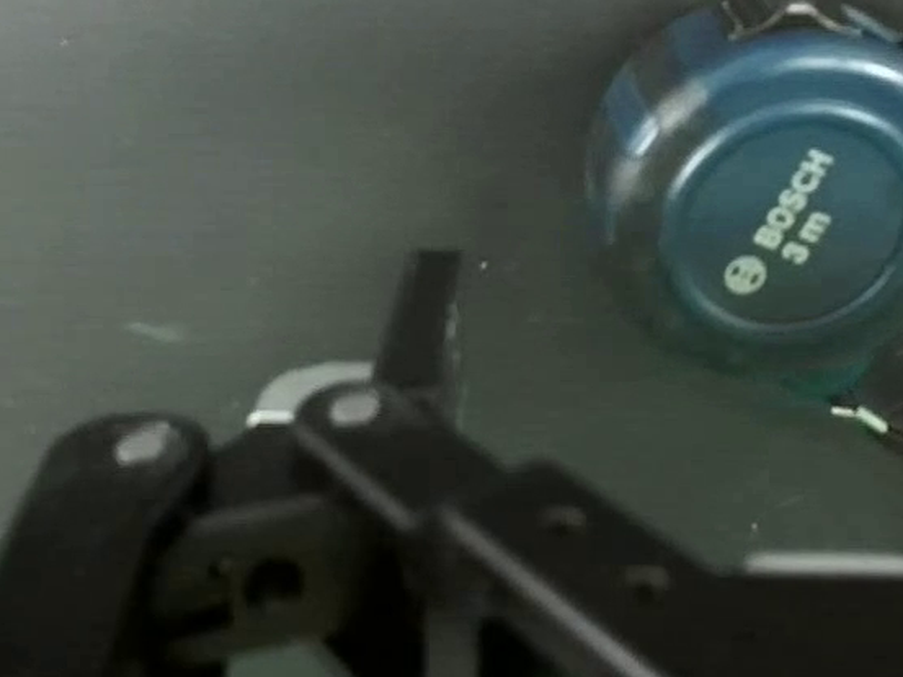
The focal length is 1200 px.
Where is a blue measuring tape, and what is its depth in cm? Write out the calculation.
Position in the image: (797, 217)
Edges: (653, 335), (891, 28)
Apparent span = sqrt((891 - 653)^2 + (335 - 28)^2) = 388 px
Real span: about 6.2 cm
Distance = focal length * real span / apparent span = 1200 * 6.2 / 388 = 19.2 cm
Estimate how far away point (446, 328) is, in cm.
13.5
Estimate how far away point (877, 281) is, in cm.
19.2
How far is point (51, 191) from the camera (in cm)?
21.5
